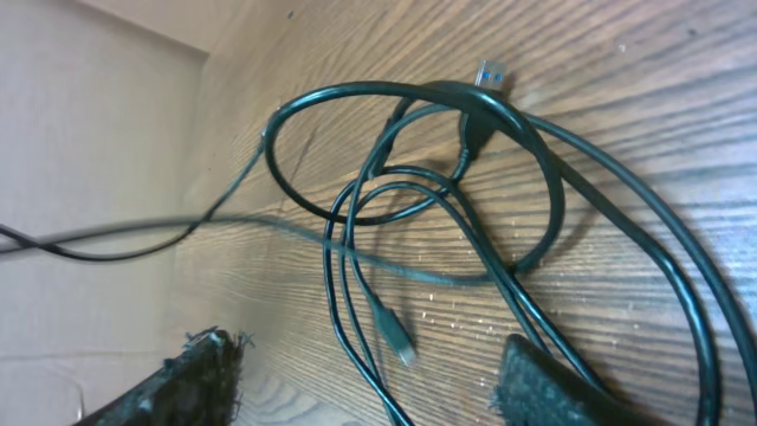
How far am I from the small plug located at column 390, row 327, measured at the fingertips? 12.9 cm
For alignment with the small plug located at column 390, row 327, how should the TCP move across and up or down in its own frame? right 0.8 cm; down 8.1 cm
